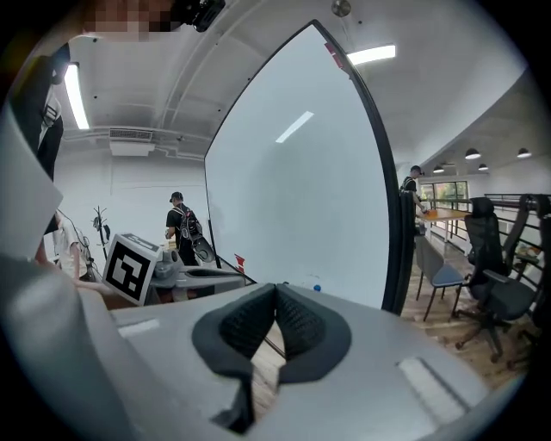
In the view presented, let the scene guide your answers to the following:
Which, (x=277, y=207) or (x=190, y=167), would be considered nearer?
(x=277, y=207)

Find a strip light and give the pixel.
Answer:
(374, 53)

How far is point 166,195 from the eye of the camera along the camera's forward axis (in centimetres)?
264.4

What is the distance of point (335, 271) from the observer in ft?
0.861

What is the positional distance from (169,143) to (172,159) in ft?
1.961

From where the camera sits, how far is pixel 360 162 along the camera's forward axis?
0.642ft

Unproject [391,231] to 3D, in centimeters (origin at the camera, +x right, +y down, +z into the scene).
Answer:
(18.7, 1.9, 17.1)

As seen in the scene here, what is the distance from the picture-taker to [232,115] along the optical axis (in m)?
0.536

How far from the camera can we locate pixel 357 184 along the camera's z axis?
20.7 cm

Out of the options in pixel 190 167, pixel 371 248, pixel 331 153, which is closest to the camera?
pixel 371 248

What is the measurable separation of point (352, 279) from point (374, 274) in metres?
0.049

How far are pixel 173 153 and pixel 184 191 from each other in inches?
39.28

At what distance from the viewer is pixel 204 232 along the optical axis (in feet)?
10.716

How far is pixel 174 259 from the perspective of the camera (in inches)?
6.76

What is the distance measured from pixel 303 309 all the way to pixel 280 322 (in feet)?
0.126

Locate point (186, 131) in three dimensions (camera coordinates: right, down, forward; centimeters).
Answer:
(-232.7, -228.8, 255.8)

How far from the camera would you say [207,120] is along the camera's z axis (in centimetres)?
250.6

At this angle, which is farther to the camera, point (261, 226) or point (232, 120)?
point (232, 120)
